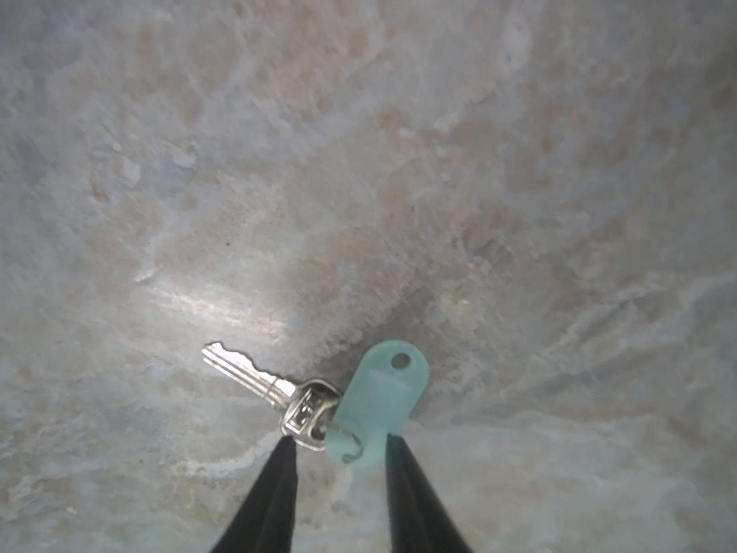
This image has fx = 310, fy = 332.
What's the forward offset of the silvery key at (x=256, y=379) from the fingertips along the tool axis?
Around 1.7 centimetres.

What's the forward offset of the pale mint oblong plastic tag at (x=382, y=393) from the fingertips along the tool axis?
Around 1.2 centimetres.

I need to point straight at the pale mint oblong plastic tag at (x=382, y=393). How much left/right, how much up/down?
Right 1.1 centimetres / up 1.1 centimetres.

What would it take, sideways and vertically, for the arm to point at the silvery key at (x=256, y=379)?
Left 3.1 centimetres / up 1.1 centimetres.

